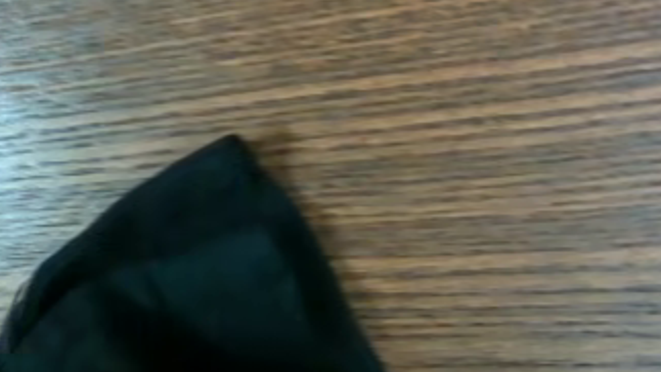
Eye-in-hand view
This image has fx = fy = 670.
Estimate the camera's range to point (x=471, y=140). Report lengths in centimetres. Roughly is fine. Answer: Looks like 9 centimetres.
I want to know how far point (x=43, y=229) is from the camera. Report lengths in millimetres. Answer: Point (x=43, y=229) sits about 100 millimetres away.
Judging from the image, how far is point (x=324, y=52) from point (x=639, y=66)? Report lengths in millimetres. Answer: Straight line: 40 millimetres.
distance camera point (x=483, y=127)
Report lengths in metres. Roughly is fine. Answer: 0.09 metres from the camera.
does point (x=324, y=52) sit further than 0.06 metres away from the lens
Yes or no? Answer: yes
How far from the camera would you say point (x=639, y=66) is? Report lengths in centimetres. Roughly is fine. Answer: Maybe 9 centimetres.
